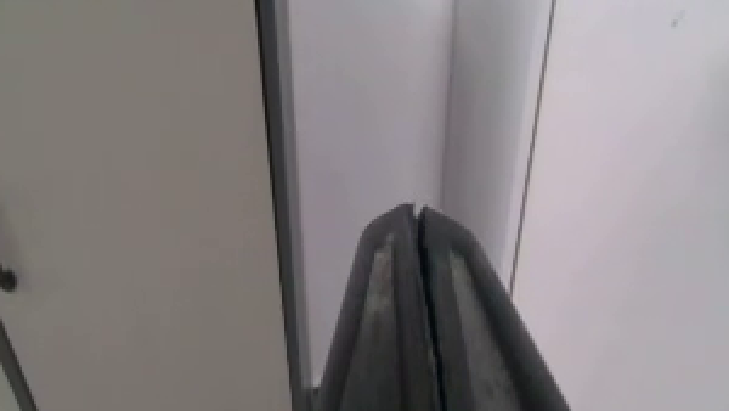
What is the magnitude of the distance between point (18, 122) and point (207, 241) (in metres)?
0.16

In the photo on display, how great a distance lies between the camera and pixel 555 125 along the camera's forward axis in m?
0.59

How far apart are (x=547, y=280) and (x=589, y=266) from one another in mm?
36

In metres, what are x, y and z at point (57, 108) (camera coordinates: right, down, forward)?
(-0.210, -0.066, 0.549)

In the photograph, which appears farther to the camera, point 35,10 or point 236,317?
point 236,317

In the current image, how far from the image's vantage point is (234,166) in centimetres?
58.8

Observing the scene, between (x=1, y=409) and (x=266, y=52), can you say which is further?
(x=1, y=409)

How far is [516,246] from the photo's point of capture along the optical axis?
652mm

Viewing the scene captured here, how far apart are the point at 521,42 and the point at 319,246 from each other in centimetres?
44.7

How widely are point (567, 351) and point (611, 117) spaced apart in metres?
0.23

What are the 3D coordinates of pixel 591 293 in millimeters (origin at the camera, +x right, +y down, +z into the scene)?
(194, 76, 684)

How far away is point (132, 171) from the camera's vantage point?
0.58 meters

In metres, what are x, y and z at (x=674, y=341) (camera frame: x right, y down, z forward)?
(0.282, 0.125, 0.723)

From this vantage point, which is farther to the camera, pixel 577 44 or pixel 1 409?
pixel 1 409

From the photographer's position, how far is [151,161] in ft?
1.90

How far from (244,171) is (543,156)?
0.22m

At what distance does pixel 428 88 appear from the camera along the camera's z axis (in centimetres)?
84.7

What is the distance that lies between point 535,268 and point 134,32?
36.2 cm

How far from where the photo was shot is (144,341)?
0.68 metres

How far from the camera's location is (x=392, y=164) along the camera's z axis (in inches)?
35.36

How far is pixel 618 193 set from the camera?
62.8cm
